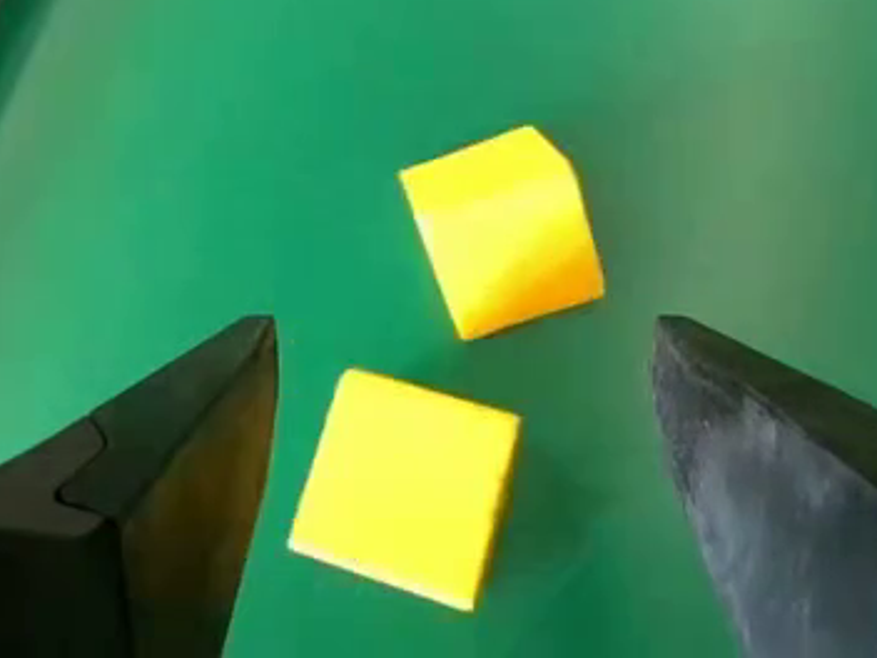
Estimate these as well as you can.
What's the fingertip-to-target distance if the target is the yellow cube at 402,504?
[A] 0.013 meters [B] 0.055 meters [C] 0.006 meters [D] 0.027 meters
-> D
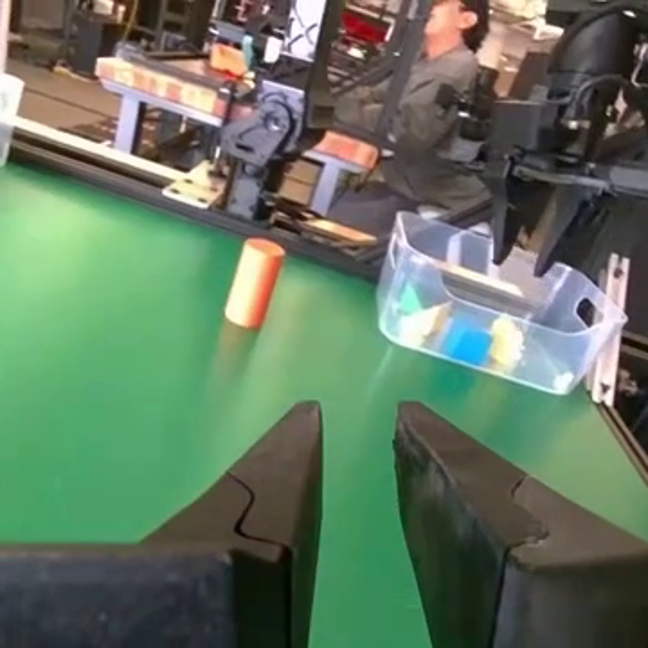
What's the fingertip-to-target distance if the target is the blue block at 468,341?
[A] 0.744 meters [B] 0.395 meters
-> B
